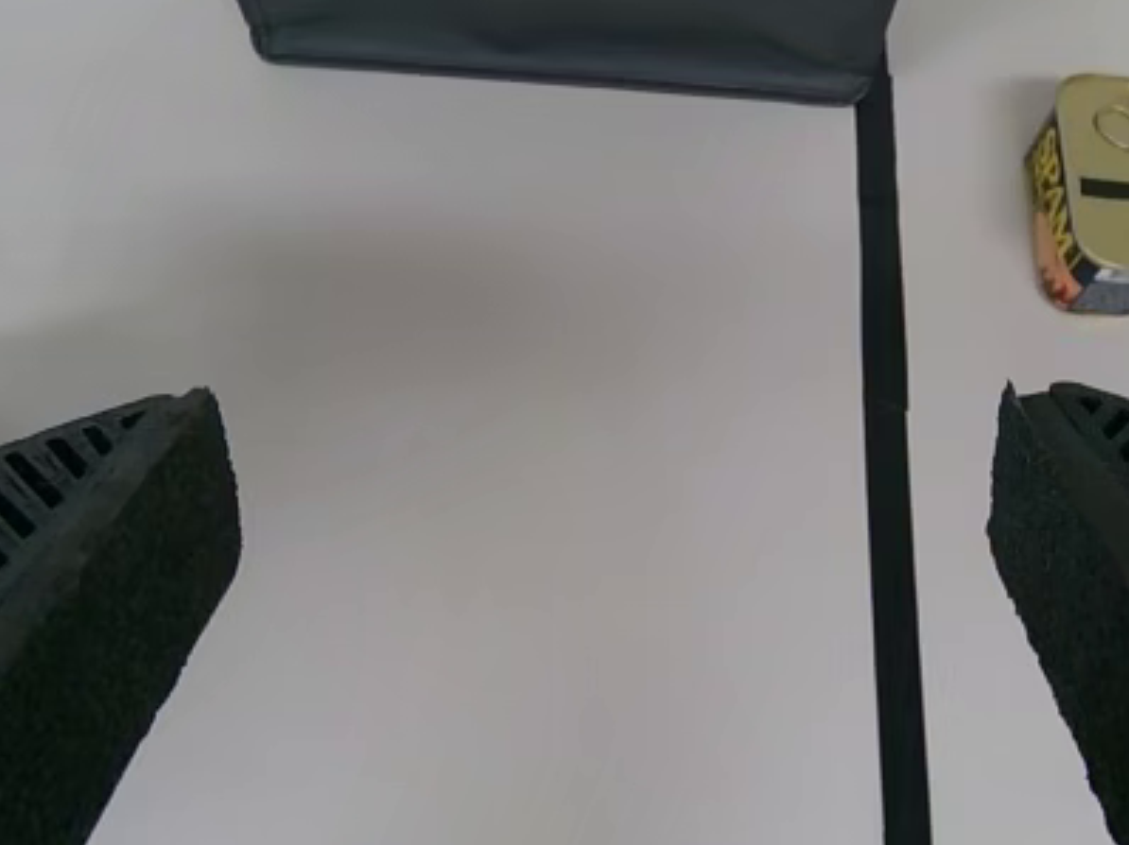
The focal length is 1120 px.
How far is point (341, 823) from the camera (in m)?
0.39
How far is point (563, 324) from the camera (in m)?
0.48
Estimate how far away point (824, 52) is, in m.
0.52
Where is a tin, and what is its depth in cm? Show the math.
Position in the image: (1119, 233)
Endpoints: (1103, 78), (1124, 313)
Apparent size = √((1124 - 1103)² + (313 - 78)²) = 236 px
Real size ≈ 10.7 cm
Distance from the camera = focal length · real size / apparent size = 1120 · 10.7 / 236 = 50.8 cm
